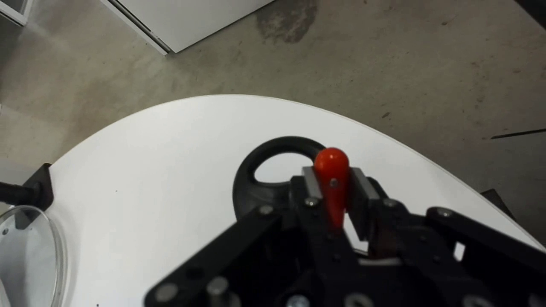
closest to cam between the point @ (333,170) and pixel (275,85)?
The point @ (333,170).
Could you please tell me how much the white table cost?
Can't tell from the photo.
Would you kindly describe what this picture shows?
A black gripper with a red-tipped part is above a rounded white table, where an object with a black loop sits, with a grey floor around it and a clear round item at the left edge.
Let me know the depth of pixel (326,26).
Depth: 50.2 inches.
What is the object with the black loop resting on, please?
On the white table.
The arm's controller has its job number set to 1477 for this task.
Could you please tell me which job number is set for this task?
The job number is set to 1477.
